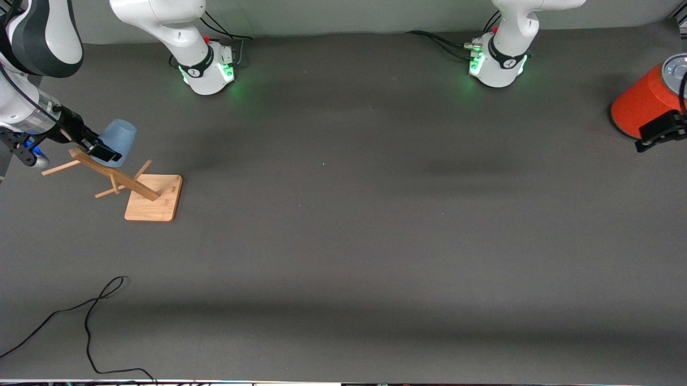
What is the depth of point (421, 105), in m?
1.215
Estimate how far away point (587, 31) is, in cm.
129.4
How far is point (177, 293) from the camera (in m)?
1.018
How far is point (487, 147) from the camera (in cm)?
114.7
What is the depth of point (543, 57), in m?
1.262
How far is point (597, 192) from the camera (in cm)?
107.4
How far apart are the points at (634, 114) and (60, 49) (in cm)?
147.1
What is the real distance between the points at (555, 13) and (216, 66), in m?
1.222
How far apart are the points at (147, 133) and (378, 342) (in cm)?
103.0
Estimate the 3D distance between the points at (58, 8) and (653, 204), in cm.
152.8
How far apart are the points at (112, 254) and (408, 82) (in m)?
1.118
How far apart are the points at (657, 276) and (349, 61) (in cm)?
115.5
